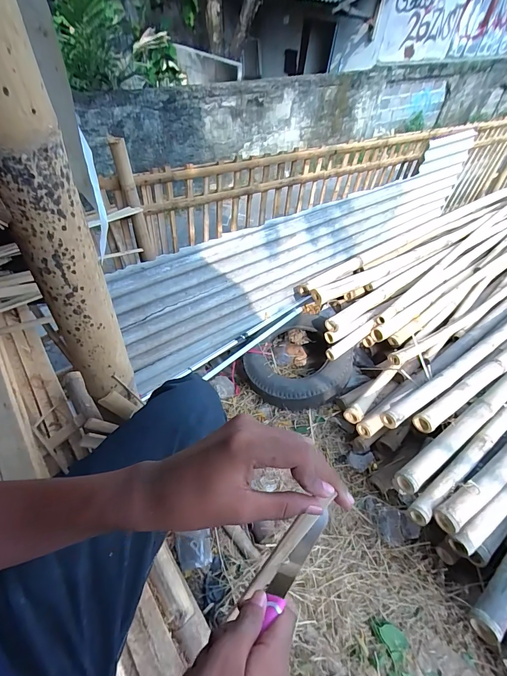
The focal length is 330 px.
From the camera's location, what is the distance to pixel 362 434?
1.352 m

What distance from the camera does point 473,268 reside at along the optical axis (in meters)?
2.104

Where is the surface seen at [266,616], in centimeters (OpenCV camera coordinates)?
(1.0, 22.1, 26.1)

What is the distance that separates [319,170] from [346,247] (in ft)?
1.471

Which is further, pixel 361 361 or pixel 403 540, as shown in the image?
pixel 361 361

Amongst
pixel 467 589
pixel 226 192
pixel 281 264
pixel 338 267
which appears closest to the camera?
pixel 467 589

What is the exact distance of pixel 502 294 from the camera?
1.976 m

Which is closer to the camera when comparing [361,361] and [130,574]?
[130,574]

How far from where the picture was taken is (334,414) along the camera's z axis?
61.96 inches

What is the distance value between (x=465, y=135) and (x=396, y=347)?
1.538 metres

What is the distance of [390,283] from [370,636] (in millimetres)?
1558

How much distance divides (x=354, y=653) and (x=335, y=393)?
0.912 metres

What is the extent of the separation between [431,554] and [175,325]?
1.378m

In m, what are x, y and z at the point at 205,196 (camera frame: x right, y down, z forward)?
(-0.217, -0.634, 1.470)

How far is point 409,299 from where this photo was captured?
182.5cm

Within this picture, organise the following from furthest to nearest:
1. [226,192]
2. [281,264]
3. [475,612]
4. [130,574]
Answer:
1. [281,264]
2. [226,192]
3. [475,612]
4. [130,574]

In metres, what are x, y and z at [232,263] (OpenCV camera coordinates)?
(-0.100, -0.347, 1.538)

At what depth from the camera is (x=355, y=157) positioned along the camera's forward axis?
1878 millimetres

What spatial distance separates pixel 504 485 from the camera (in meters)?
1.055

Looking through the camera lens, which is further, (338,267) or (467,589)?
(338,267)

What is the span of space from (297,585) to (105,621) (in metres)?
0.928

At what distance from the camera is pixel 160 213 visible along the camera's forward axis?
1444mm

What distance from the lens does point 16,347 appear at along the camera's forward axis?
33.97 inches
